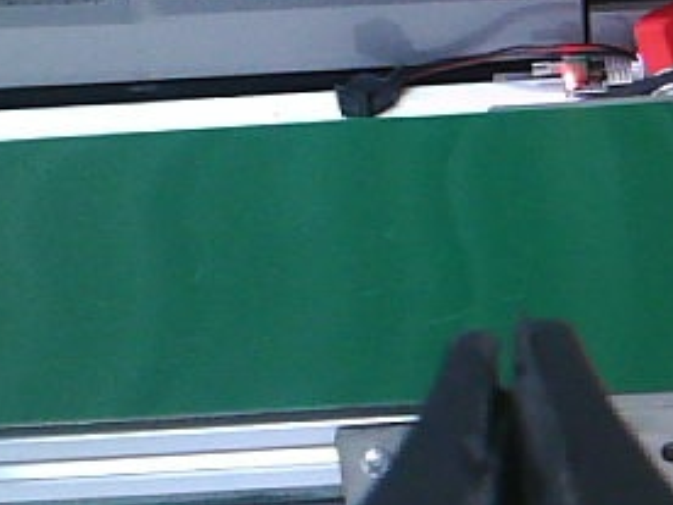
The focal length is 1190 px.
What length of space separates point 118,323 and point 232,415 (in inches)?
2.12

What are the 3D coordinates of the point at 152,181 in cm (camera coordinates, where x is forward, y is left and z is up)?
(39.2, 5.8, 2.3)

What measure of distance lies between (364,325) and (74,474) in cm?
7.6

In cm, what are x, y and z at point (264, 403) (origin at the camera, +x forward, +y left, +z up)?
(29.8, 1.6, -3.5)

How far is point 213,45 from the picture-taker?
0.592 meters

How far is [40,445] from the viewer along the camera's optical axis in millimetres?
305

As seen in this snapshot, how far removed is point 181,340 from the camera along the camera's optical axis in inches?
12.69

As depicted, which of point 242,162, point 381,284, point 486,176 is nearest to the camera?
point 381,284

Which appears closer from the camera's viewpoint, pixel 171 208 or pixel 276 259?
pixel 276 259

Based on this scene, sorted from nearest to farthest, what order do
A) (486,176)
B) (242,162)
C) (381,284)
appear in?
(381,284) → (486,176) → (242,162)

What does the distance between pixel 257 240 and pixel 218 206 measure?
0.081 feet

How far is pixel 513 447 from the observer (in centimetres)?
9.3

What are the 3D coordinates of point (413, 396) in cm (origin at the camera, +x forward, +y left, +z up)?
(28.9, -1.8, -3.4)

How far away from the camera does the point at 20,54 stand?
2.002 feet

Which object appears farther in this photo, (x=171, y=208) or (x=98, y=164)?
(x=98, y=164)

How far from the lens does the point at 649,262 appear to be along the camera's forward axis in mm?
315

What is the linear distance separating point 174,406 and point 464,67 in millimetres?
317

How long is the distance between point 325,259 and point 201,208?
0.170 feet

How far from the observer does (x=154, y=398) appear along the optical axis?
0.306 m

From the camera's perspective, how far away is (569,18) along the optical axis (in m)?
0.553

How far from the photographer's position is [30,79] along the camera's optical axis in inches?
24.37

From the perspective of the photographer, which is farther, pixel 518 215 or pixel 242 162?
pixel 242 162
